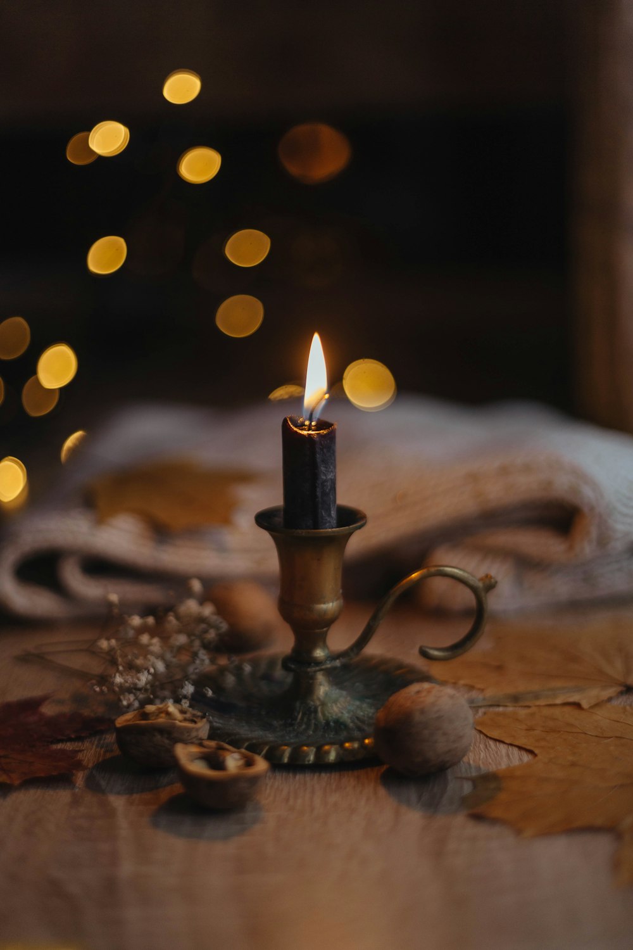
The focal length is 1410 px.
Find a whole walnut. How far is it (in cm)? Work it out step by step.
Position in the image: (423, 729)
Endpoints: (374, 747), (470, 712)
Apparent size = √((470 - 374)² + (747 - 712)²) = 102 px
Actual size ≈ 3.7 cm
Distance from the camera = focal length · actual size / apparent size = 1410 · 3.7 / 102 = 51.1 cm
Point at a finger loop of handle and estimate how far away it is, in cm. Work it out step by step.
Position in the image: (409, 582)
Endpoints: (327, 664), (494, 586)
Apparent size = √((494 - 327)² + (664 - 586)²) = 184 px
Actual size ≈ 7.1 cm
Distance from the camera = focal length · actual size / apparent size = 1410 · 7.1 / 184 = 54.4 cm
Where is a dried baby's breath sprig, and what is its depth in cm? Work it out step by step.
Position in the image: (161, 651)
Endpoints: (97, 691), (218, 614)
Apparent size = √((218 - 97)² + (691 - 614)²) = 143 px
Actual size ≈ 6.2 cm
Distance from the camera = focal length · actual size / apparent size = 1410 · 6.2 / 143 = 61.1 cm
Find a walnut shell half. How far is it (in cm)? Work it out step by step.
Position in the image: (219, 773)
Endpoints: (176, 764), (260, 783)
Apparent size = √((260 - 176)² + (783 - 764)²) = 86 px
Actual size ≈ 3.0 cm
Distance from the camera = focal length · actual size / apparent size = 1410 · 3.0 / 86 = 49.2 cm
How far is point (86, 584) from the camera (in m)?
0.69
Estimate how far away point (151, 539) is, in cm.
70.2
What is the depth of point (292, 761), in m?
0.53
